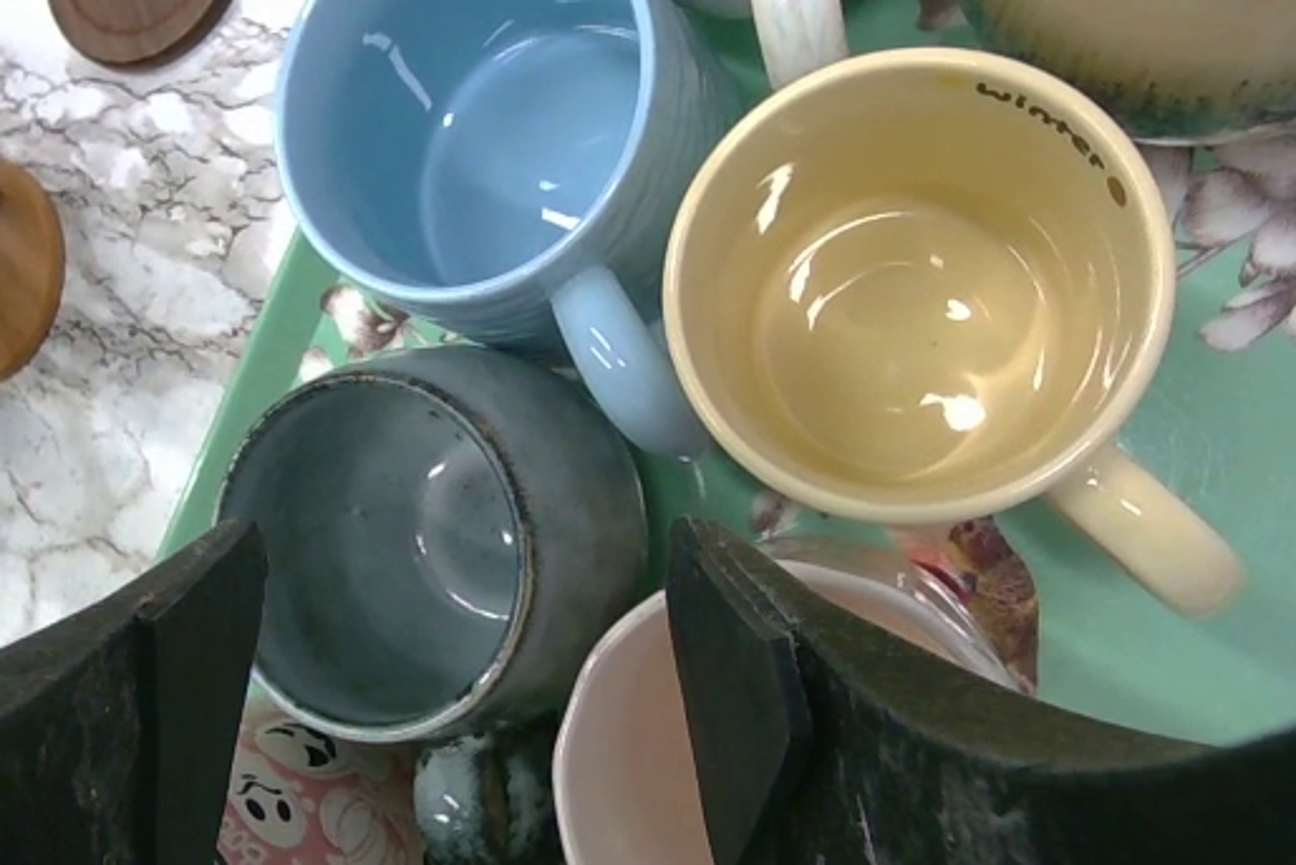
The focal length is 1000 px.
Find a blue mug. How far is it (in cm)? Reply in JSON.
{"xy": [508, 107], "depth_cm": 29.0}
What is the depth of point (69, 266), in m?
0.37
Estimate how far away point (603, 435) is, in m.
0.24
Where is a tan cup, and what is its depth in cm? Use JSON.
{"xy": [921, 286], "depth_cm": 24.7}
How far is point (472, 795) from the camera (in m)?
0.21
